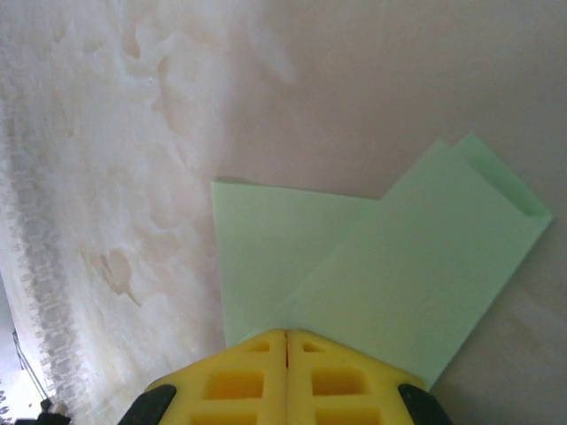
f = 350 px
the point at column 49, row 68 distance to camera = 18.2 cm
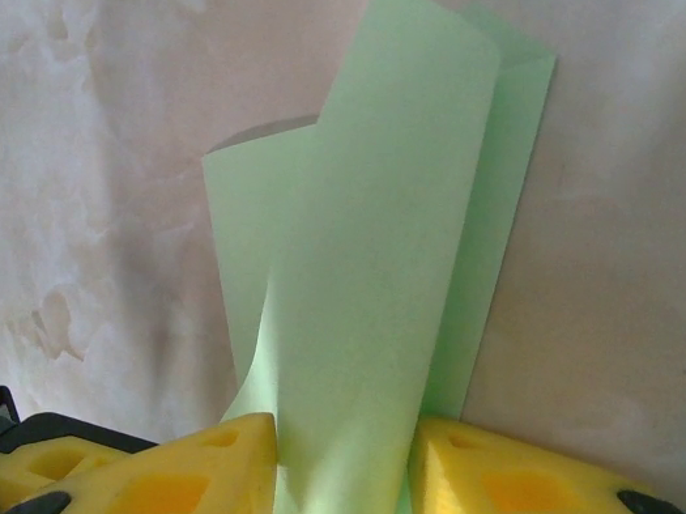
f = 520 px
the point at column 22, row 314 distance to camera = 22.2 cm
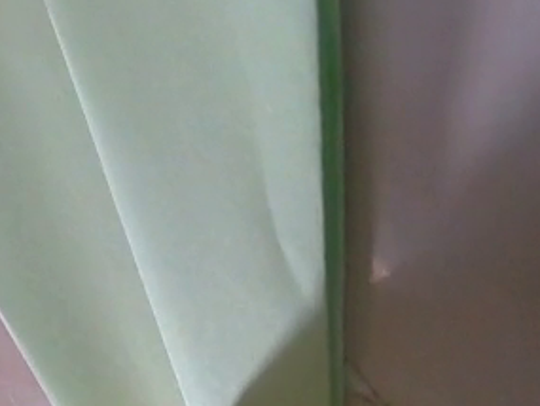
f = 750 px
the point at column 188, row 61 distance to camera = 7.8 cm
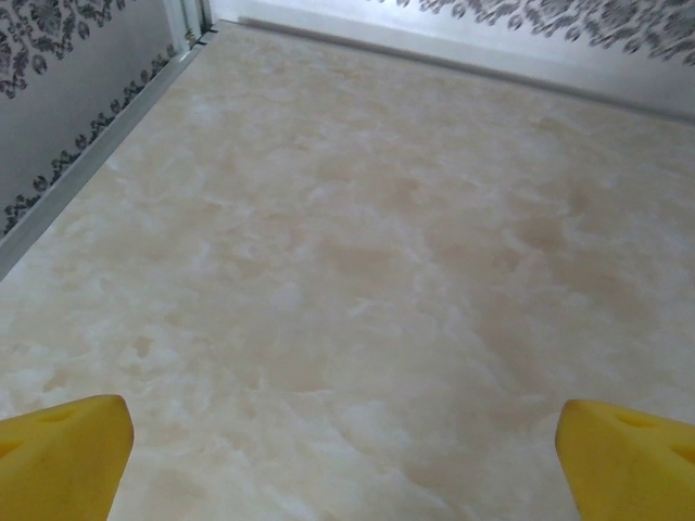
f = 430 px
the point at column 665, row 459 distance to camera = 6.6 cm
